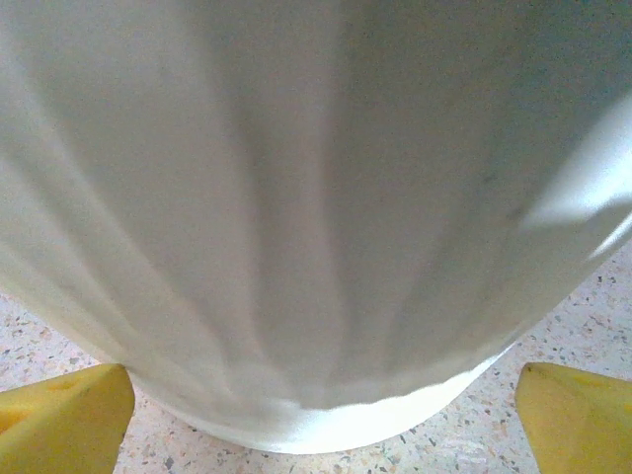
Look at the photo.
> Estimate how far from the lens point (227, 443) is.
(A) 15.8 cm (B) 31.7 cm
A
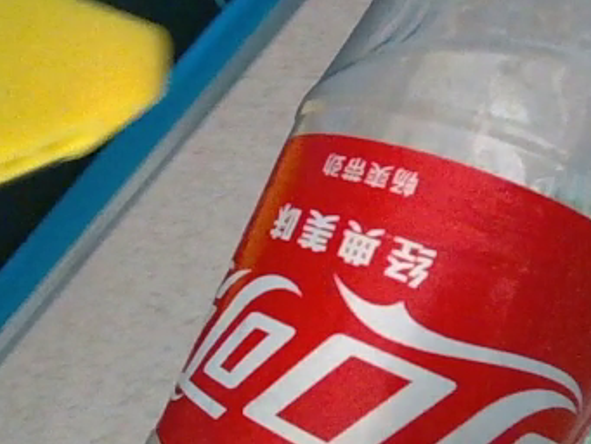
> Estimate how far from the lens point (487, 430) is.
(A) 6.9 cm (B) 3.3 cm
A
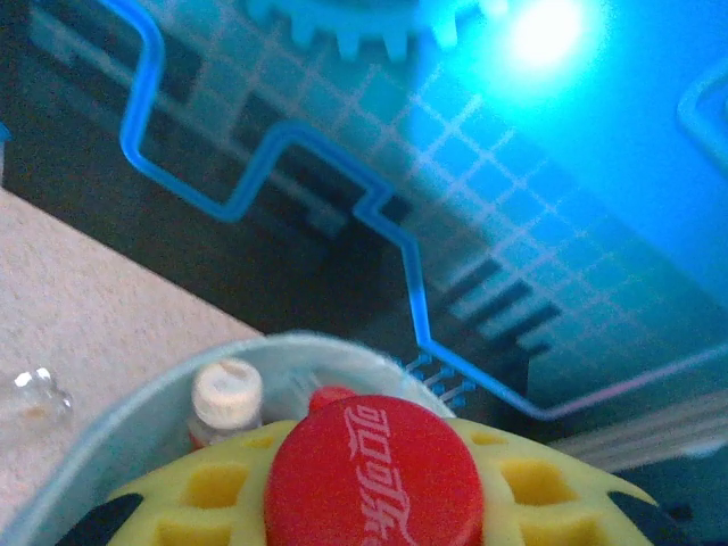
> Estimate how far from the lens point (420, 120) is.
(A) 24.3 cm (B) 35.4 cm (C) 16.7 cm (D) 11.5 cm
B
